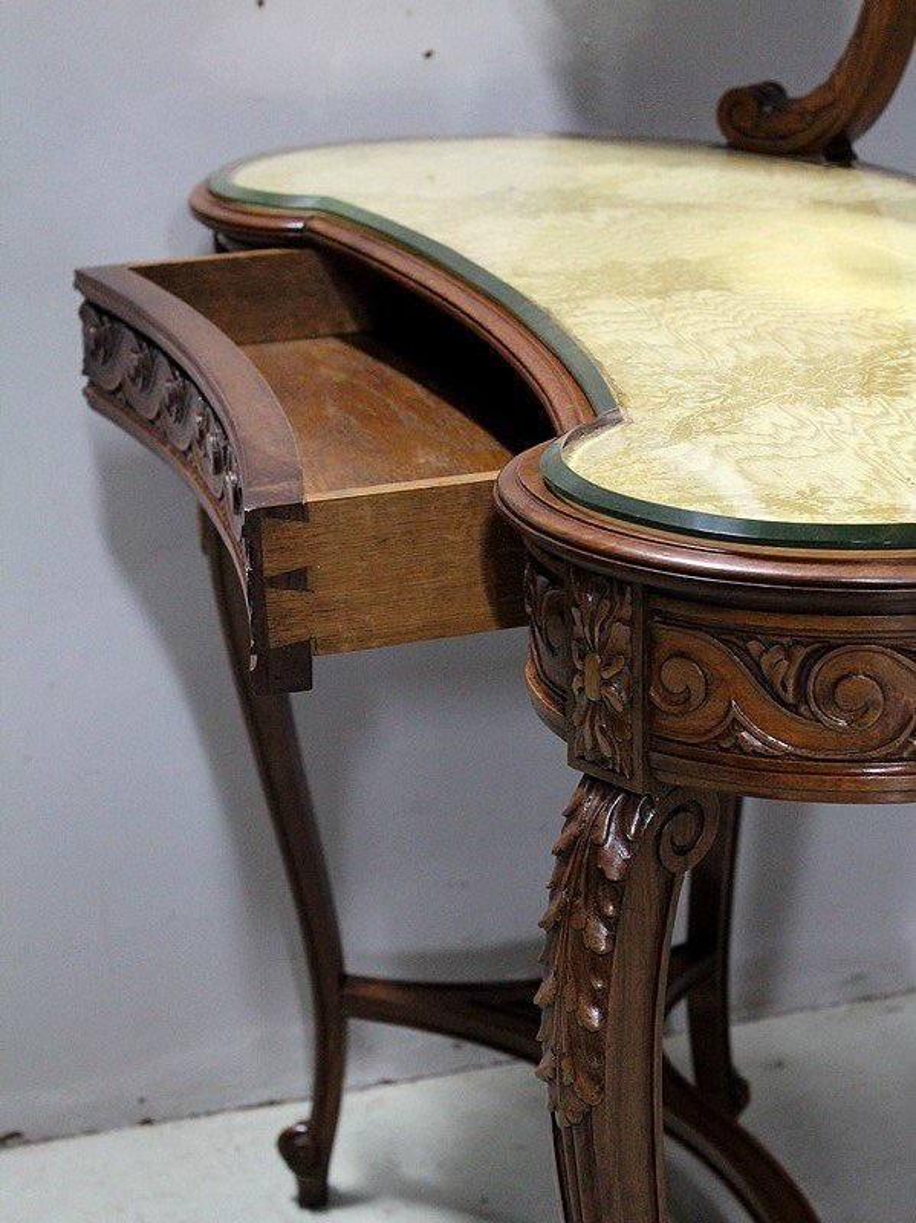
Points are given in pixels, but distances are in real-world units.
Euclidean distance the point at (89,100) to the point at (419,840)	76cm
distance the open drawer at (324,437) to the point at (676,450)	40cm
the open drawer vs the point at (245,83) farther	the point at (245,83)
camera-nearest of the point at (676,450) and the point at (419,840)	the point at (676,450)
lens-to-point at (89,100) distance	211cm
